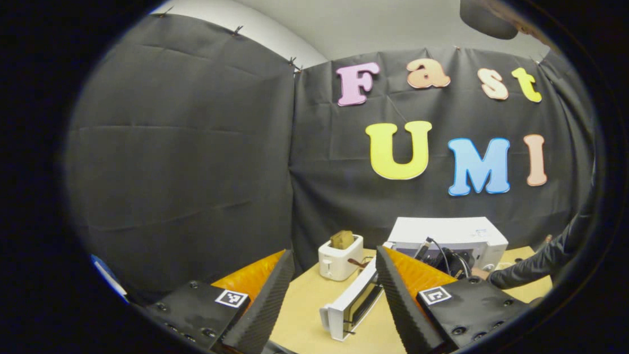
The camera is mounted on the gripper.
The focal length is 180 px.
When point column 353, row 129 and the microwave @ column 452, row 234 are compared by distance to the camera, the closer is the microwave @ column 452, row 234.
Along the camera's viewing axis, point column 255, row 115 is 92 cm out.
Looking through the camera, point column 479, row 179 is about 61 cm away.
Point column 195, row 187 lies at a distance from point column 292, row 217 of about 65 cm.
